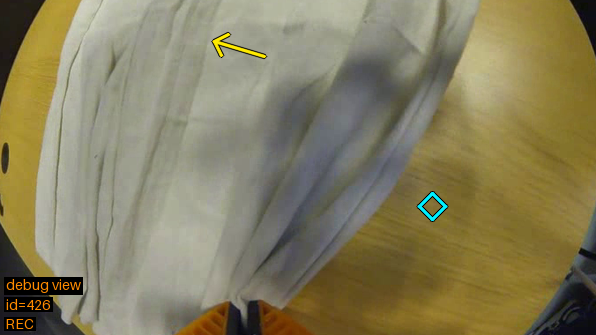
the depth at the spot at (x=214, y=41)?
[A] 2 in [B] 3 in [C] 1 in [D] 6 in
D
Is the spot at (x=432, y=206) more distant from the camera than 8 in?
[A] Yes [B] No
B
